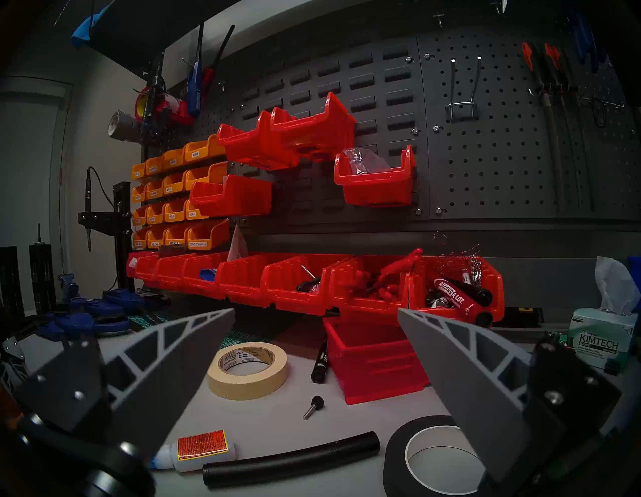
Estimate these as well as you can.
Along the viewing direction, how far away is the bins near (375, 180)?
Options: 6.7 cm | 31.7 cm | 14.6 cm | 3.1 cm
31.7 cm

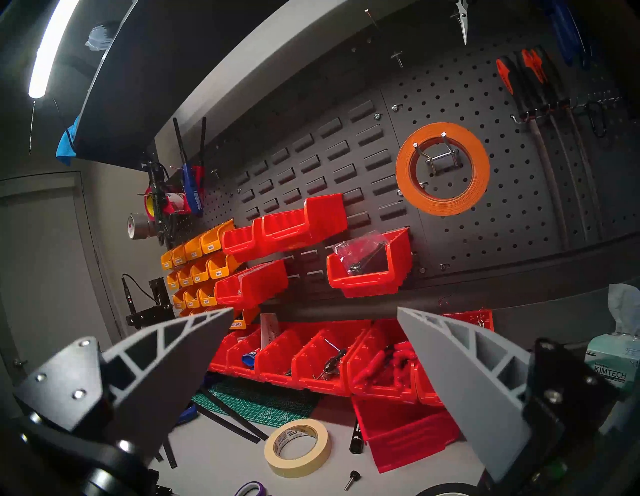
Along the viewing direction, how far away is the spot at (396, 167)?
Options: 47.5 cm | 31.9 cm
31.9 cm

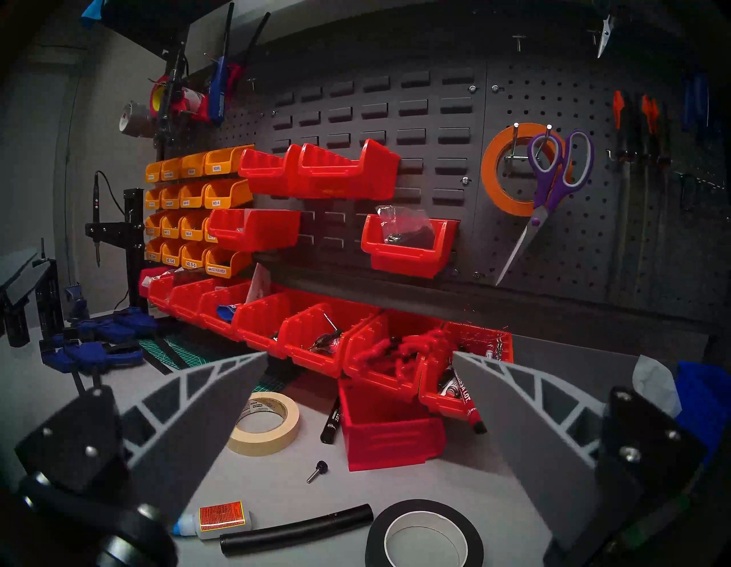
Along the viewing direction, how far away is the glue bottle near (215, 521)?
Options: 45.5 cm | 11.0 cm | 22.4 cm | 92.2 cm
22.4 cm

